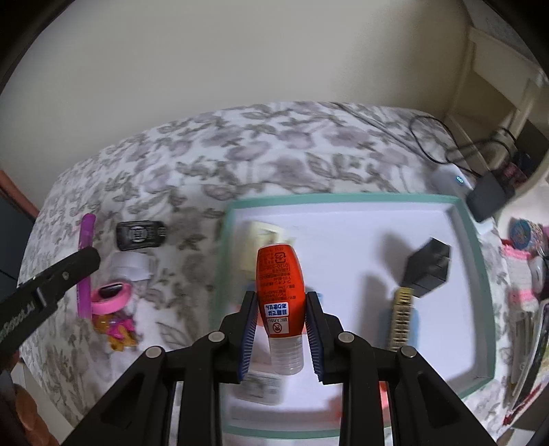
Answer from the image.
The camera sees the surface at (112, 331) at a depth of 178 mm.
Between the surface at (434, 152) and the surface at (324, 281), the one that lies farther from the camera is the surface at (434, 152).
The surface at (377, 353) lies at roughly 71 mm from the camera.
The camera is separated from the surface at (130, 241) by 192 mm.
The depth at the surface at (188, 155) is 320 mm.
In the real scene, the surface at (377, 353) and the surface at (112, 331) are separated by 270 mm, point to point.
Measured from the camera, the surface at (230, 312) is 200 mm away.
